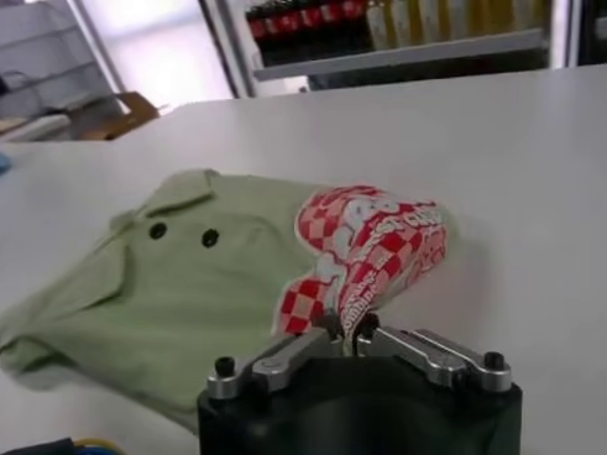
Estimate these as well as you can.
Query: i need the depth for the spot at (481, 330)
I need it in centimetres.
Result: 20.6 cm
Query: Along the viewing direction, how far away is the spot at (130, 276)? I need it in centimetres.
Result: 32.3 cm
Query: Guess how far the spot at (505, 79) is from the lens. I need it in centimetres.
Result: 47.6 cm
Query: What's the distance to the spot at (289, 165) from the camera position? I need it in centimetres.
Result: 46.0 cm
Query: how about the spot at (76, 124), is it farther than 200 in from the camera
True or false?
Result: false
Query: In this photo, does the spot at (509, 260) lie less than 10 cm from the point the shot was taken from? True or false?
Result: false
